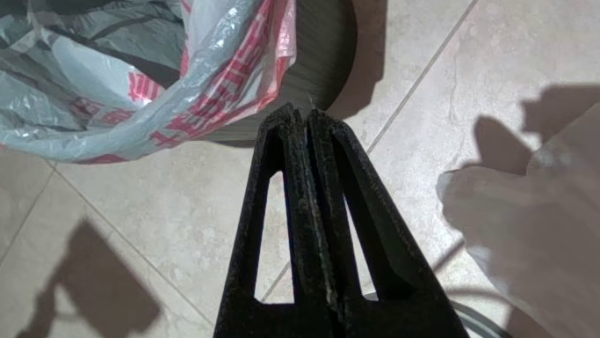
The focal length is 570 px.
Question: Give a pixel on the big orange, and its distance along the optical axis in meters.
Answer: No big orange in view.

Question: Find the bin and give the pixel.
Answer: (327, 42)

